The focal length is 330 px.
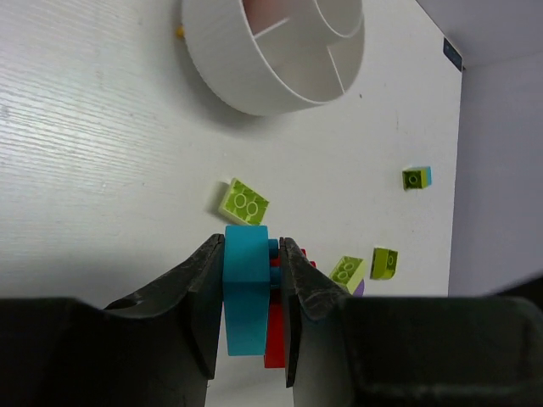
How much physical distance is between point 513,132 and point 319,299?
826mm

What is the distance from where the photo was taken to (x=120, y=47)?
0.251m

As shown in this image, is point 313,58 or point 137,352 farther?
point 313,58

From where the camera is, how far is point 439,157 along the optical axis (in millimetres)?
659

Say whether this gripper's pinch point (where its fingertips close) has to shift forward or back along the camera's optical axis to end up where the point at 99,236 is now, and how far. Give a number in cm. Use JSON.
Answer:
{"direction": "forward", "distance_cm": 9.7}

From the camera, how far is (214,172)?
1.021ft

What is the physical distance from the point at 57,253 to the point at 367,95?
0.430 meters

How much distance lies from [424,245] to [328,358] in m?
0.648

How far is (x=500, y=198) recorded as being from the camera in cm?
70.6

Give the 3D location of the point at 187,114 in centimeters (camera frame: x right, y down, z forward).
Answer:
(-6.8, -8.0, 29.0)

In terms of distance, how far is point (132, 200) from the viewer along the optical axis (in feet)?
0.859

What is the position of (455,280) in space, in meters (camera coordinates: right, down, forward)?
(0.433, 0.168, 0.753)

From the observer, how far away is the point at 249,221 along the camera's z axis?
31.7 cm

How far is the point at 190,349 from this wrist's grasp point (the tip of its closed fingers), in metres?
0.074

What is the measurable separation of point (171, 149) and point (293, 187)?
15.2 centimetres

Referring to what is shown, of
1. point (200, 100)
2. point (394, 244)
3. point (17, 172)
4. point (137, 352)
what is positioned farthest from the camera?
point (394, 244)

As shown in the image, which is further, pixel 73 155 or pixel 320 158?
pixel 320 158

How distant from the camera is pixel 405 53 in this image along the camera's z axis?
1.805ft

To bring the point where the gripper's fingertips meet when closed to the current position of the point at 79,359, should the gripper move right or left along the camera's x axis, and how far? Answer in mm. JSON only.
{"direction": "left", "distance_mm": 16}

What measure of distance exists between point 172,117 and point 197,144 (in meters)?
0.032

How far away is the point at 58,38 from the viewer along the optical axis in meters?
0.224

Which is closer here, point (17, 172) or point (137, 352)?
point (137, 352)

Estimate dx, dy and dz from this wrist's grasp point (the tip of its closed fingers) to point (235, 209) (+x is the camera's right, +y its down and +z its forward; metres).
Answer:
(-0.022, -0.015, 0.158)

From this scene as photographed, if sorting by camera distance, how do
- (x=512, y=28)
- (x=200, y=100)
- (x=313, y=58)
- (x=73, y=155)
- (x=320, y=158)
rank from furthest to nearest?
(x=512, y=28)
(x=320, y=158)
(x=200, y=100)
(x=313, y=58)
(x=73, y=155)

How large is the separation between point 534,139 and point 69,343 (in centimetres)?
86.8

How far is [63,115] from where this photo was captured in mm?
228

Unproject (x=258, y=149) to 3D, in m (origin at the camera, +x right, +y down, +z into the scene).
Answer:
(-0.007, -0.059, 0.346)
